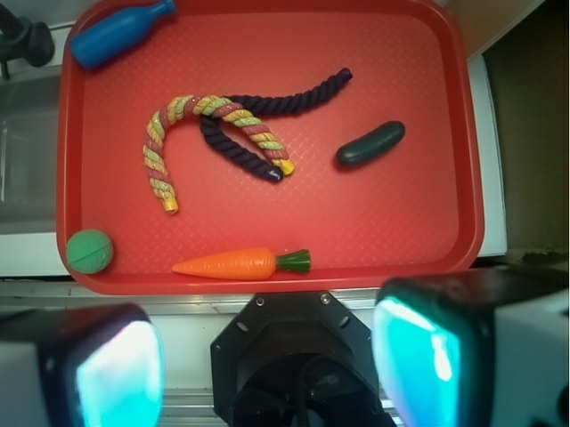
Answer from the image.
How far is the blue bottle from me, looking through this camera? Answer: About 26.6 cm.
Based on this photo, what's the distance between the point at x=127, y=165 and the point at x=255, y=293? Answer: About 17.3 cm.
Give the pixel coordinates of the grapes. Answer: The camera can't see the grapes from here.
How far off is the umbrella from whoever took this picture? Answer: The camera can't see the umbrella from here.
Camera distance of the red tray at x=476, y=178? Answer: About 27.5 cm.
